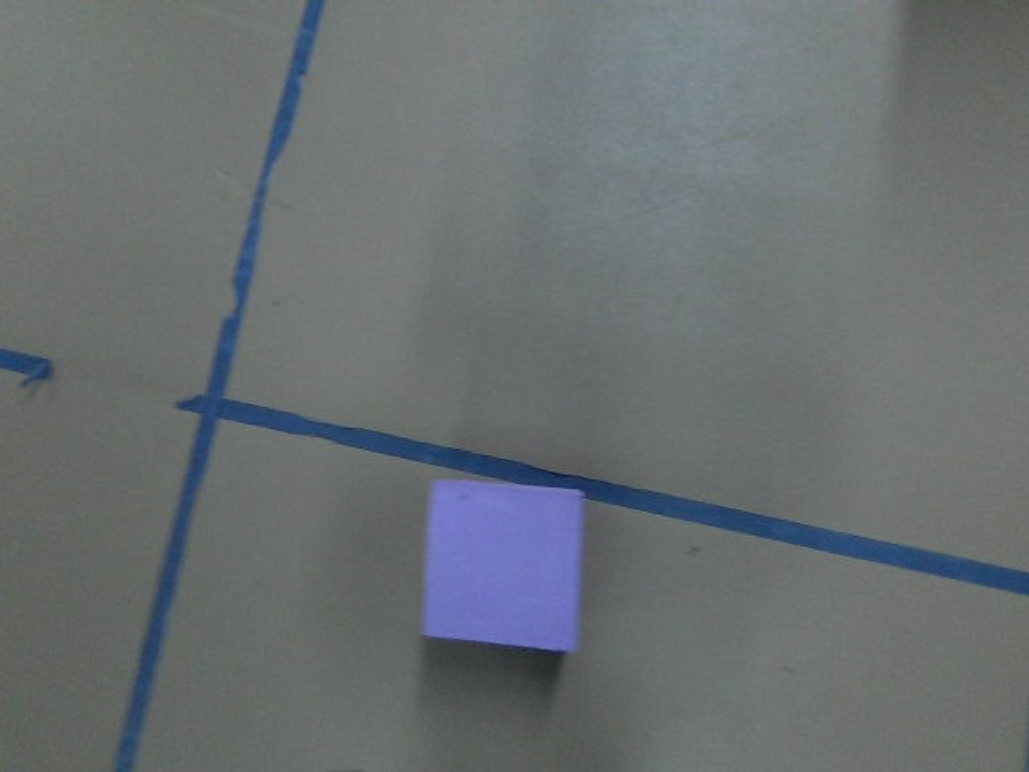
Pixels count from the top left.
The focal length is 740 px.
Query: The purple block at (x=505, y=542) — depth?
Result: 30.9 centimetres
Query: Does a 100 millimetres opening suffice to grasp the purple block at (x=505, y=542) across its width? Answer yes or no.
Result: Yes
